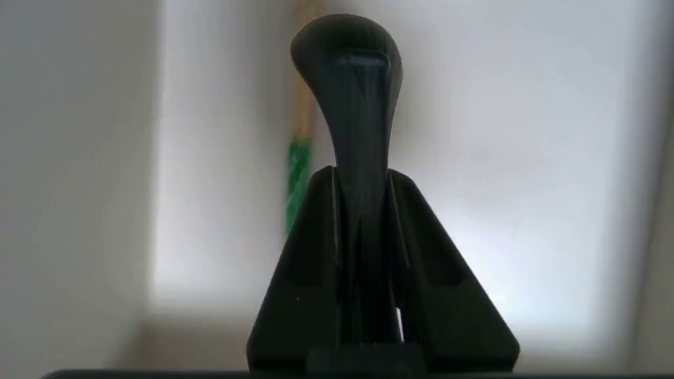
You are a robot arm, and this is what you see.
Query: how far is it the spot at pixel [656, 211] to the spot at pixel [636, 106]
Use cm.
Result: 6.9 centimetres
Query: From this vantage point, how far off is the spot at pixel [488, 263] (cm)?
Result: 23.9 centimetres
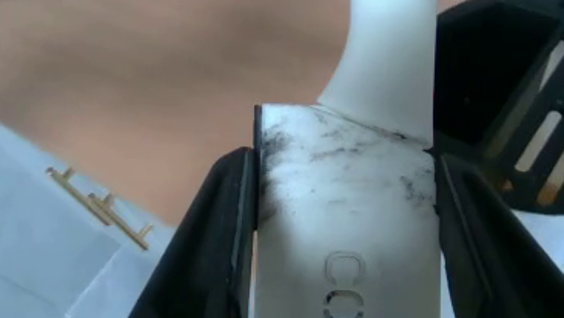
Query: how far is it the spot at pixel [261, 190] to the spot at pixel [164, 190]
Use cm.
Result: 41.5 centimetres
Query: From this vantage point, how far off is the spot at pixel [518, 85] (cm)?
Result: 25.9 centimetres
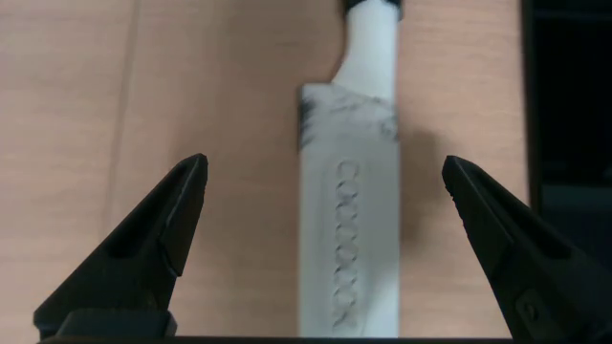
Query: how far is it the spot at pixel [258, 235] to the spot at pixel [269, 96]
Use cm.
Result: 7.5 centimetres
Query: From this vantage point, how far off is the spot at pixel [182, 142] (cm)?
Result: 16.4 centimetres
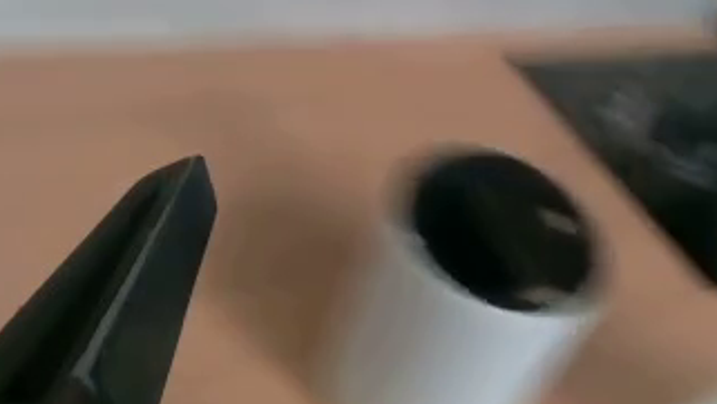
Query: how far is it the spot at pixel [508, 329] to the spot at pixel [349, 123]
Use cm.
Result: 44.0 centimetres
Query: From this vantage point, how far off is the spot at pixel [342, 166] (cm)?
Result: 76.1 centimetres
